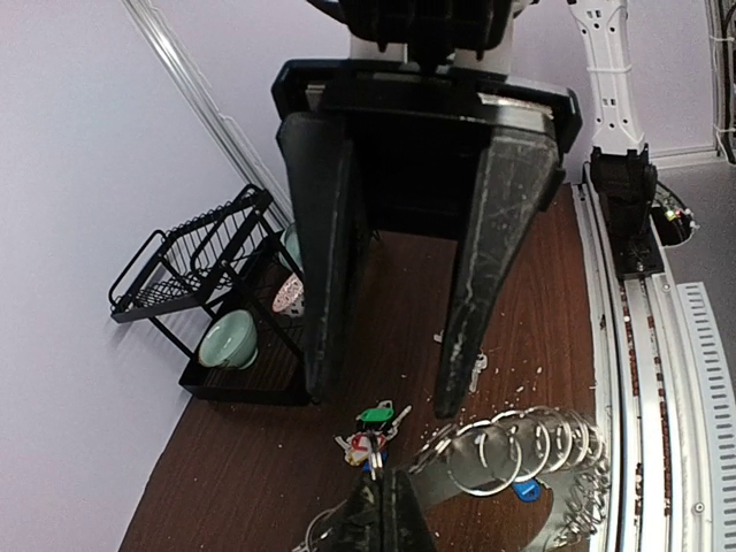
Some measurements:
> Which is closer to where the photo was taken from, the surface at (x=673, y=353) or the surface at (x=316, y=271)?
surface at (x=316, y=271)
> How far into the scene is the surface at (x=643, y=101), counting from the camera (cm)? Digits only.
51.5
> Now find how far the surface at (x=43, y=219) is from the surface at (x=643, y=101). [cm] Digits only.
104.7
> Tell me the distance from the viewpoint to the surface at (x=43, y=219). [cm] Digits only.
47.3
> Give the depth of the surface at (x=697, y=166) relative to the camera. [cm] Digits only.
50.2
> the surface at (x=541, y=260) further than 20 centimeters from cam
yes
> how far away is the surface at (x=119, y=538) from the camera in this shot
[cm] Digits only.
48.4
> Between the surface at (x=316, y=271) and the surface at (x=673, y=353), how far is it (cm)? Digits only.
43.2
